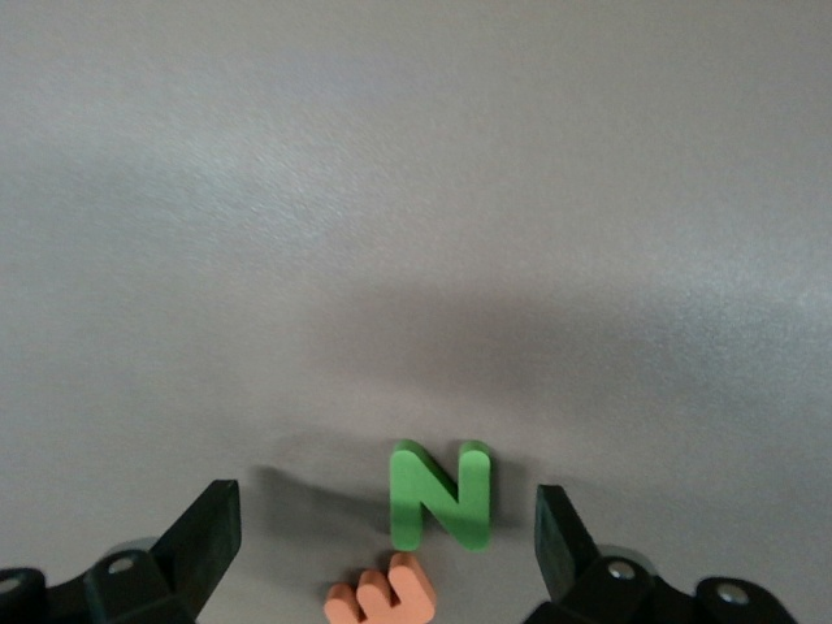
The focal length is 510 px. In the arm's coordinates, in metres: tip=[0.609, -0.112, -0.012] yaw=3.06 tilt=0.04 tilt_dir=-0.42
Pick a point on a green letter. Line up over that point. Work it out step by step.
Green letter: at (420, 484)
Spot straight below the gripper: (388, 508)
Gap right in the image ≈ 0.012 m
Gap up in the image ≈ 0.013 m
Image right, in the arm's axes = (cos(yaw), sin(yaw)) = (cos(3.06), sin(3.06)) = (-0.997, 0.082)
Image up, in the arm's axes = (-sin(yaw), cos(yaw)) = (-0.082, -0.997)
Move = gap right × image right + gap up × image up = 0.012 × (-0.997, 0.082) + 0.013 × (-0.082, -0.997) = (-0.013, -0.012) m
Target = tip + move = (0.609, -0.112) + (-0.013, -0.012) = (0.596, -0.124) m
Distance to move = √((-0.013)² + (-0.012)²) = 0.018 m
Lined up already (within 0.02 m)? 0.018 < 0.02, so yes
